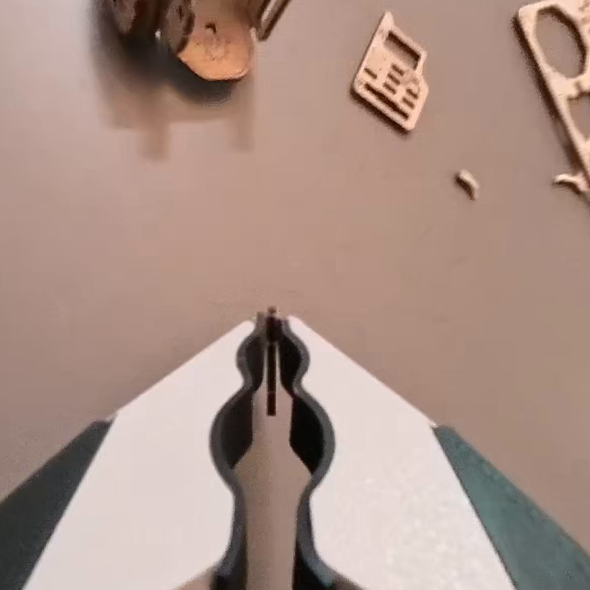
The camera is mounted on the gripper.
Measured from the camera, the spot at (242, 50) is eighteen centimetres away.
How much farther the spot at (446, 211) is than the spot at (134, 239) from the camera: five centimetres.
By my estimate, the spot at (264, 521) is sixteen centimetres from the camera.
In this photo, of the spot at (526, 260) and the spot at (417, 416), the one closer to the camera is the spot at (417, 416).
By my estimate, the spot at (402, 375) is nineteen centimetres from the camera.
